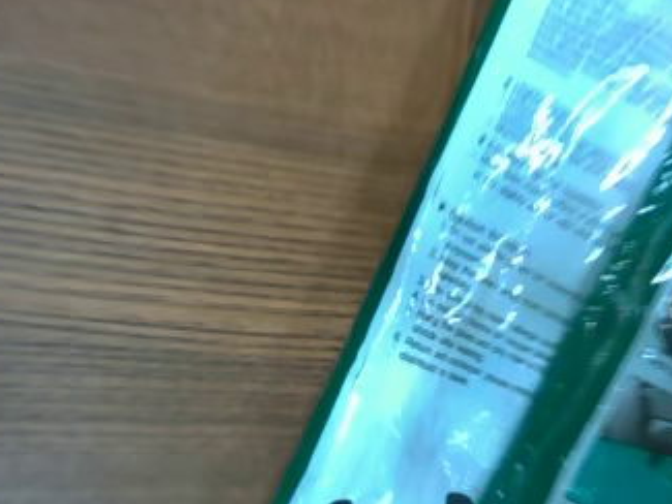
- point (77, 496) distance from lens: 0.162 m
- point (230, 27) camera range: 0.163 m
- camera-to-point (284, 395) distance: 0.168 m
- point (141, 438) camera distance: 0.163 m
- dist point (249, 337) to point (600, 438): 0.096 m
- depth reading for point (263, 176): 0.166 m
